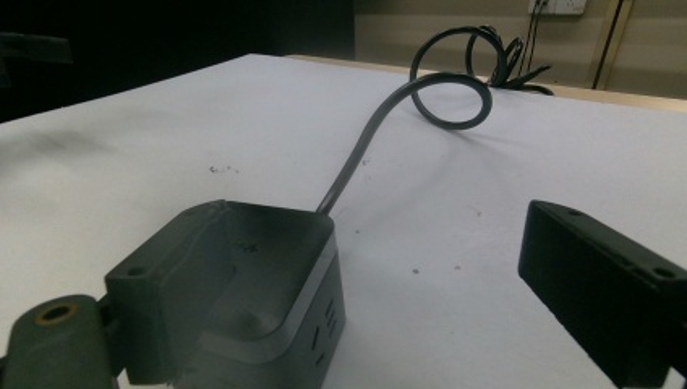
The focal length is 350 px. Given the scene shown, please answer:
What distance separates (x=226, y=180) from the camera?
0.285 meters

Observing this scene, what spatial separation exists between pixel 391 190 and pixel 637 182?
0.166 meters

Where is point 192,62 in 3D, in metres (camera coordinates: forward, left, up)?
(0.864, 0.372, 0.324)

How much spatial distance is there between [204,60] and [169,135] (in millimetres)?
603

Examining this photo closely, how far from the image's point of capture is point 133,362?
6.5 centimetres

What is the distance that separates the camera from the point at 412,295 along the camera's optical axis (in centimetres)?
17.6

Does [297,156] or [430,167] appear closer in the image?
[430,167]

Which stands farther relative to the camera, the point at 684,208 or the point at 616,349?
the point at 684,208

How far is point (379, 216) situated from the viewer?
0.230 m

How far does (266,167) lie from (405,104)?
18.2cm

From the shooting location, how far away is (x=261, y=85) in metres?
0.507

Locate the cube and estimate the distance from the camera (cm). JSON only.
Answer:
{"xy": [284, 276], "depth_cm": 11.4}

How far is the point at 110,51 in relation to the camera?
2.382 ft

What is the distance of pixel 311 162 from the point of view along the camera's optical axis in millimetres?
299

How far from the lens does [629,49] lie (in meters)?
1.190

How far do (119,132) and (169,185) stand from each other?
0.171m

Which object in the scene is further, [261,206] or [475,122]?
[475,122]

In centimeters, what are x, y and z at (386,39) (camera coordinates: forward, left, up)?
(172.4, -21.4, 75.7)
